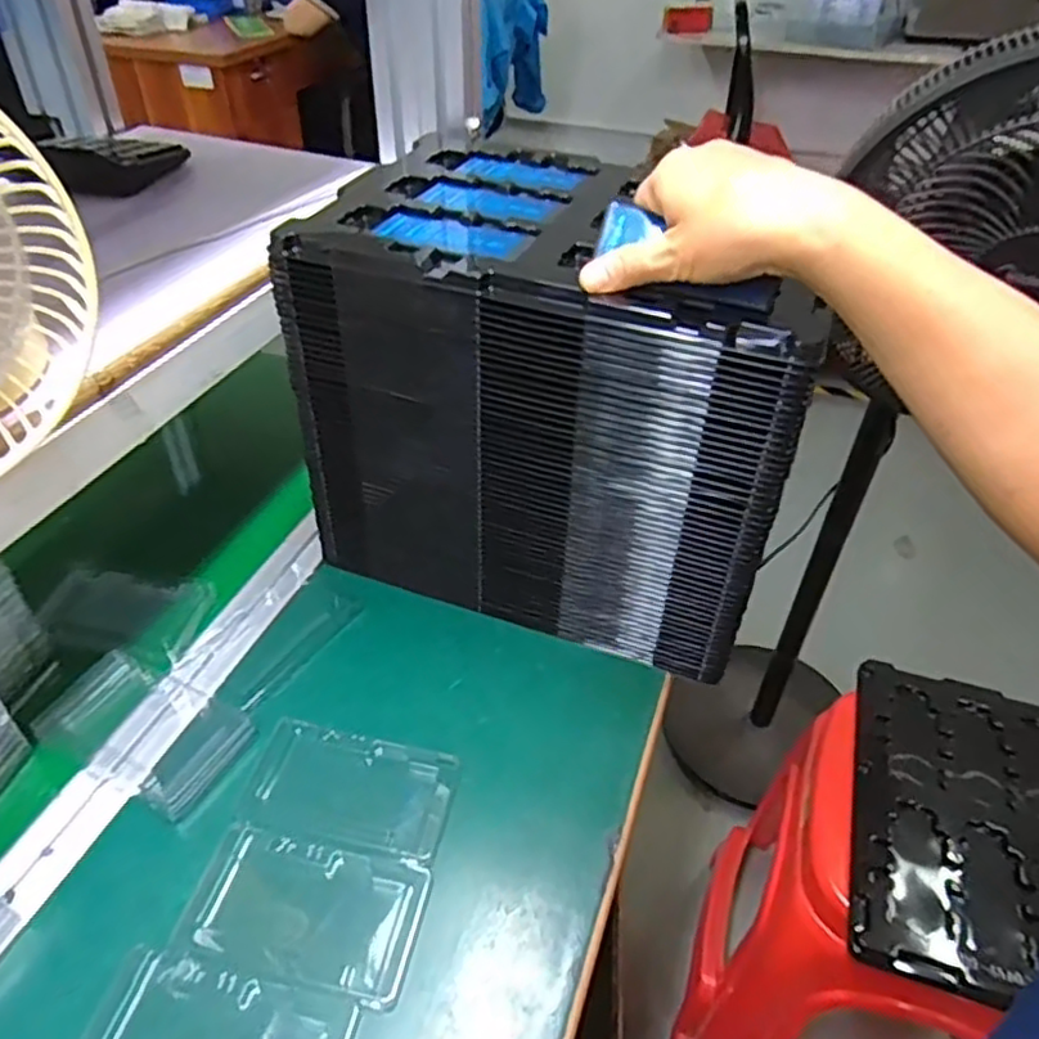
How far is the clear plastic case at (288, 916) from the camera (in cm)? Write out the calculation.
Edges: (200, 882), (414, 944)
True span: about 12.6 cm
Span in pixels = sqrt((414 - 200)^2 + (944 - 882)^2) = 223 px
Focal length: about 790 px
Depth = focal length * true span / span in pixels = 790 * 12.6 / 223 = 44.6 cm
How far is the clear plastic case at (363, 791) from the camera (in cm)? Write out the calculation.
Edges: (254, 773), (447, 817)
True span: about 12.6 cm
Span in pixels = sqrt((447 - 254)^2 + (817 - 773)^2) = 198 px
Depth = focal length * true span / span in pixels = 790 * 12.6 / 198 = 50.3 cm
